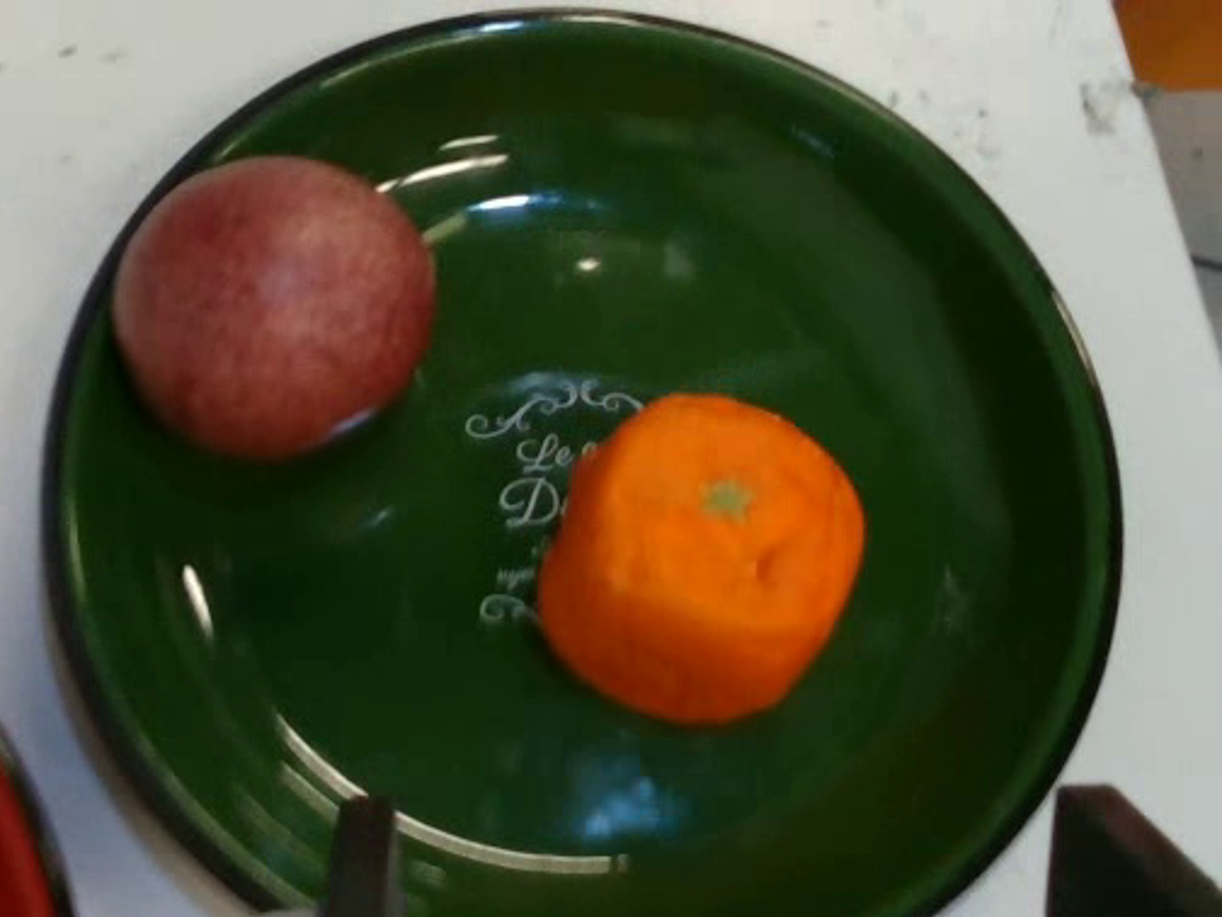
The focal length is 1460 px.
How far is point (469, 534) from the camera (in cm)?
33.3
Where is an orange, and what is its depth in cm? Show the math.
Pixel: (704, 559)
Endpoints: (644, 715), (759, 408)
Size in pixels = sqrt((759 - 644)^2 + (715 - 408)^2) = 328 px
Physical size ≈ 6.9 cm
Distance from the camera = focal length * physical size / size in pixels = 1460 * 6.9 / 328 = 30.7 cm
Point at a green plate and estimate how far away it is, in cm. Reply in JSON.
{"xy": [883, 243], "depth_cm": 34.9}
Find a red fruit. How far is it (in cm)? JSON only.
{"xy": [270, 306], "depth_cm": 28.6}
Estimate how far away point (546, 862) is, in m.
0.31
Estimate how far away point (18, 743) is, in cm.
31.5
